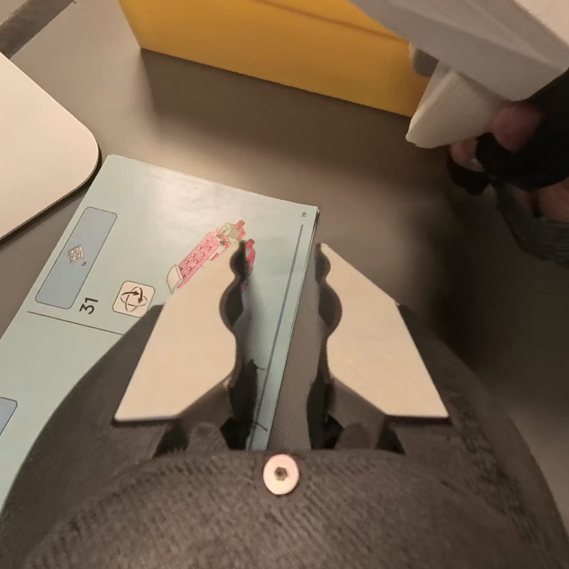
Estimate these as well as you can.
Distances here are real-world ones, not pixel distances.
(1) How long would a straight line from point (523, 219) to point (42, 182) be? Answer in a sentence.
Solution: The real-world distance between point (523, 219) and point (42, 182) is approximately 0.258 meters.
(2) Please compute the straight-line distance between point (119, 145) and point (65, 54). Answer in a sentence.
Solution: A straight line from point (119, 145) to point (65, 54) would be 0.083 meters long.
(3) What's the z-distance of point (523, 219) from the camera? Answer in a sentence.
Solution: In camera coordinates, point (523, 219) has a depth of 0.156 meters.
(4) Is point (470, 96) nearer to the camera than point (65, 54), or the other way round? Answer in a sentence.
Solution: Between point (65, 54) and point (470, 96), the one that comes first in depth is point (470, 96).
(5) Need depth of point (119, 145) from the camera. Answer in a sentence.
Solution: In camera coordinates, point (119, 145) has a depth of 0.170 meters.
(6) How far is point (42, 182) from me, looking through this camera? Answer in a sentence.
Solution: The range from the camera to point (42, 182) is 0.152 meters.
